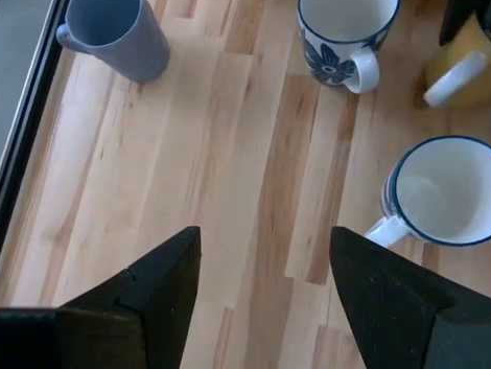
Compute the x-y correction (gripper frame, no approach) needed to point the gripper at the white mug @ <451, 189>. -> The sideways and vertical offset from the gripper's axis to the white mug @ <451, 189> is 0.193 metres right and 0.060 metres down.
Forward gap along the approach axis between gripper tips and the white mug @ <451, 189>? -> 0.206 metres in the pointing direction.
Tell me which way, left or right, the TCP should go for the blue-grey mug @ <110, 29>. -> Left, that's it.
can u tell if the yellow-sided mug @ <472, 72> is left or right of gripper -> From what I can see, right.
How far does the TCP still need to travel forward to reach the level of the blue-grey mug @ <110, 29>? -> 0.340 metres ahead.
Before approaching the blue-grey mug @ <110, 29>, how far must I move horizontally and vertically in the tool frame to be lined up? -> The gripper should go 0.165 metres left and 0.091 metres up.
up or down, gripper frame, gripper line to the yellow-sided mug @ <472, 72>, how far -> Jog 0.047 metres up.
